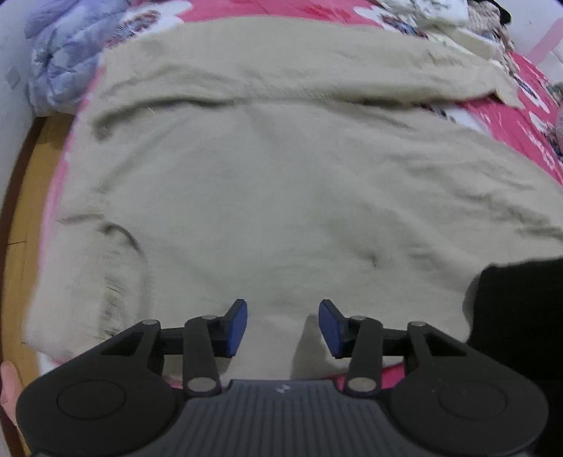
**Question:** Please report how much more distance separates the camera from the surface at (421, 202) than from the surface at (97, 172). In cm, please.
**Answer:** 3.5

**Question:** Estimate depth: the surface at (504, 255). In cm, please.
**Answer:** 21.0

**Question:** Looking at this photo, what's the depth of the surface at (91, 119)? In cm, please.
**Answer:** 20.4

**Question:** 30 centimetres — is the surface at (225, 367) closer than that to the camera?
**Answer:** yes

**Question:** Ranking the surface at (366, 384) and the surface at (242, 346) by distance from the camera, which comes out farther?
**Answer:** surface at (242, 346)

